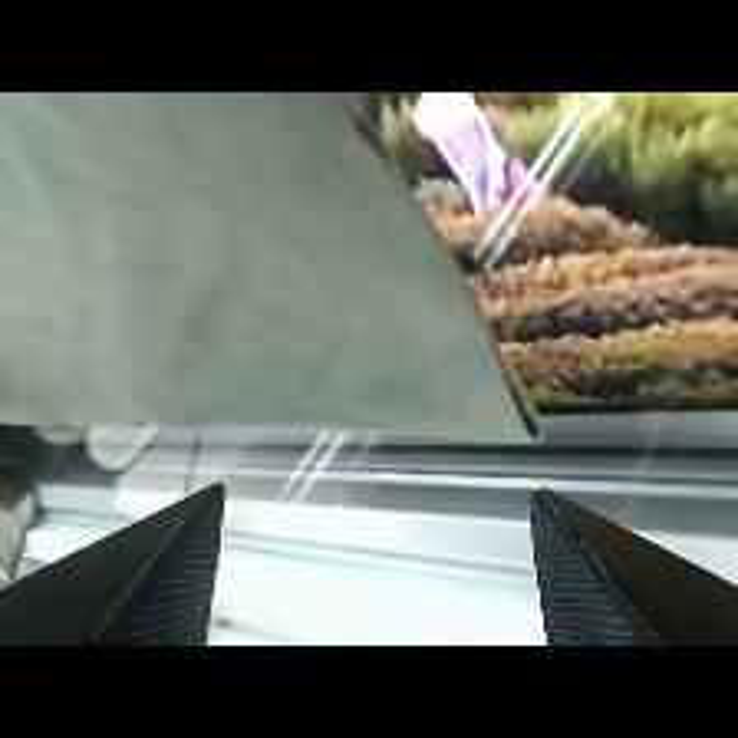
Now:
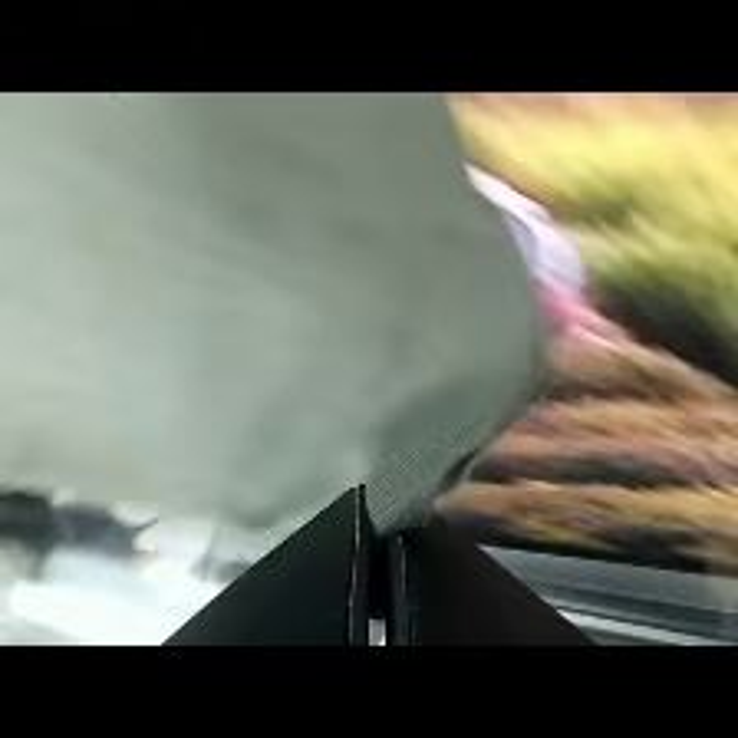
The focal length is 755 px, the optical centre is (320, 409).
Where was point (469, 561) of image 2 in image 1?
on the gripper
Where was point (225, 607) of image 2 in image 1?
on the gripper
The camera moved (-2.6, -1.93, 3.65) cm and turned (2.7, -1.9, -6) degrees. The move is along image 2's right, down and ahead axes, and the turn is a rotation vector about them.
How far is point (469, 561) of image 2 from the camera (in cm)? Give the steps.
In image 1: it moves with the camera, so can't triangulate
Depth by eye ≈ 13.1 cm
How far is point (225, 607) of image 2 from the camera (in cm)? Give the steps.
In image 1: it moves with the camera, so can't triangulate
Depth by eye ≈ 11.2 cm
